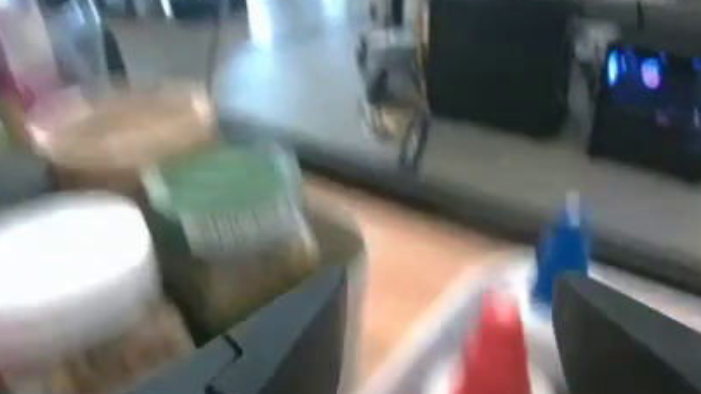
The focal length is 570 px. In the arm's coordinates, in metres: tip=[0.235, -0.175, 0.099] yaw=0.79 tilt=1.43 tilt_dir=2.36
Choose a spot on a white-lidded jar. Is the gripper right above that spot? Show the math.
White-lidded jar: pixel (49, 294)
Going straight down, the gripper lands at: (459, 355)
Offset right in the picture ≈ -0.087 m
Offset up in the picture ≈ 0.007 m
Picture right, in the arm's axes = (cos(yaw), sin(yaw)) = (cos(0.79), sin(0.79)) = (0.704, 0.710)
Picture up, in the arm's axes = (-sin(yaw), cos(yaw)) = (-0.710, 0.704)
Move = offset right × picture right + offset up × picture up = -0.087 × (0.704, 0.710) + 0.007 × (-0.710, 0.704) = (-0.066, -0.057) m
Goal = tip + move = (0.235, -0.175) + (-0.066, -0.057) = (0.169, -0.232) m
Distance to move = √((-0.066)² + (-0.057)²) = 0.087 m
Lined up (within 0.02 m)? 0.087 ≥ 0.02, so no
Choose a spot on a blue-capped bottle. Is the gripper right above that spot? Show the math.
Blue-capped bottle: pixel (563, 245)
Going straight down, the gripper lands at: (459, 355)
Offset right in the picture ≈ 0.024 m
Offset up in the picture ≈ 0.021 m
Picture right, in the arm's axes = (cos(yaw), sin(yaw)) = (cos(0.79), sin(0.79)) = (0.704, 0.710)
Picture up, in the arm's axes = (-sin(yaw), cos(yaw)) = (-0.710, 0.704)
Move = offset right × picture right + offset up × picture up = 0.024 × (0.704, 0.710) + 0.021 × (-0.710, 0.704) = (0.002, 0.032) m
Goal = tip + move = (0.235, -0.175) + (0.002, 0.032) = (0.237, -0.143) m
Distance to move = √(0.002² + 0.032²) = 0.032 m
Lined up (within 0.02 m)? 0.032 ≥ 0.02, so no
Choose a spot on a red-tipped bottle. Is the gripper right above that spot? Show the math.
Red-tipped bottle: pixel (490, 380)
Going straight down, the gripper lands at: (459, 355)
Offset right in the picture ≈ 0.004 m
Offset up in the picture ≈ -0.014 m
Picture right, in the arm's axes = (cos(yaw), sin(yaw)) = (cos(0.79), sin(0.79)) = (0.704, 0.710)
Picture up, in the arm's axes = (-sin(yaw), cos(yaw)) = (-0.710, 0.704)
Move = offset right × picture right + offset up × picture up = 0.004 × (0.704, 0.710) + (-0.014) × (-0.710, 0.704) = (0.013, -0.007) m
Goal = tip + move = (0.235, -0.175) + (0.013, -0.007) = (0.248, -0.182) m
Distance to move = √(0.013² + (-0.007)²) = 0.015 m
Lined up (within 0.02 m)? 0.015 < 0.02, so yes
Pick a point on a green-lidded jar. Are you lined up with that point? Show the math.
Green-lidded jar: pixel (222, 216)
Going straight down, the gripper lands at: (459, 355)
Offset right in the picture ≈ -0.060 m
Offset up in the picture ≈ 0.042 m
Picture right, in the arm's axes = (cos(yaw), sin(yaw)) = (cos(0.79), sin(0.79)) = (0.704, 0.710)
Picture up, in the arm's axes = (-sin(yaw), cos(yaw)) = (-0.710, 0.704)
Move = offset right × picture right + offset up × picture up = -0.060 × (0.704, 0.710) + 0.042 × (-0.710, 0.704) = (-0.072, -0.013) m
Goal = tip + move = (0.235, -0.175) + (-0.072, -0.013) = (0.163, -0.188) m
Distance to move = √((-0.072)² + (-0.013)²) = 0.073 m
Lined up (within 0.02 m)? 0.073 ≥ 0.02, so no
